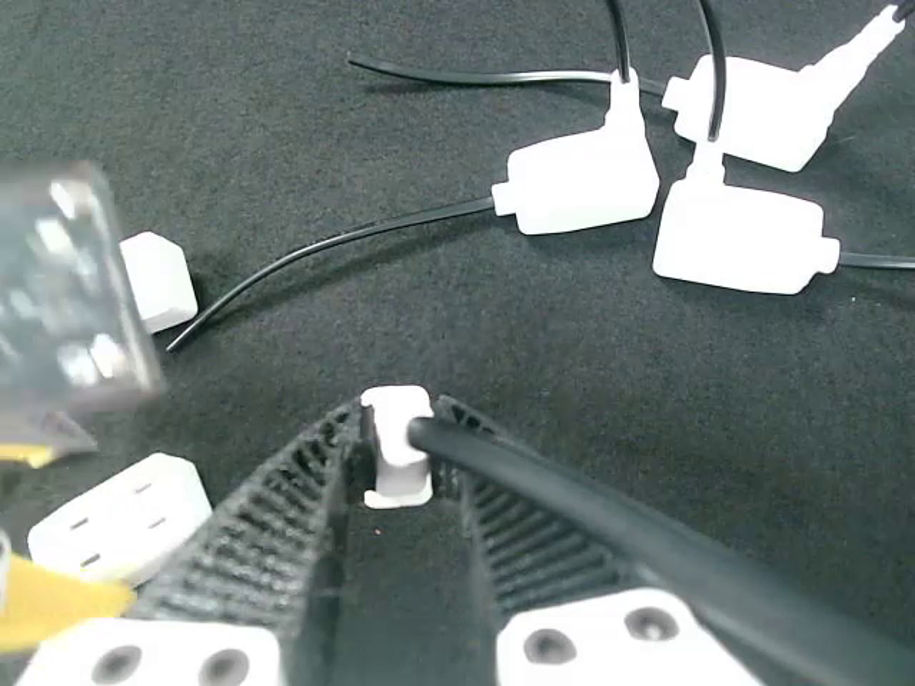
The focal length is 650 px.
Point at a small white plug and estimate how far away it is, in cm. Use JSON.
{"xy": [393, 463], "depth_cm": 12.4}
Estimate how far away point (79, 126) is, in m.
0.277
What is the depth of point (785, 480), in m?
0.195
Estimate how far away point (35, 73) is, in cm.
29.1
